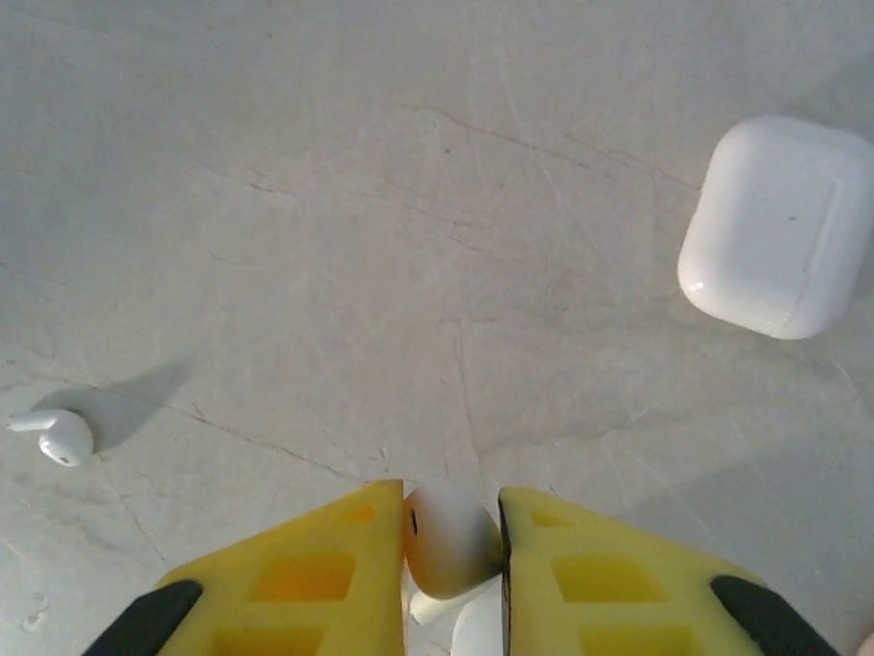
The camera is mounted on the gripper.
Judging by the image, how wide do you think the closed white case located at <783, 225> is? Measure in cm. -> 4.4
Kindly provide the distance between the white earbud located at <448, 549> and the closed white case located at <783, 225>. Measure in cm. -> 13.0
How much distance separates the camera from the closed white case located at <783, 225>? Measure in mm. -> 158
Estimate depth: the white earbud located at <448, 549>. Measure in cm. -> 8.0
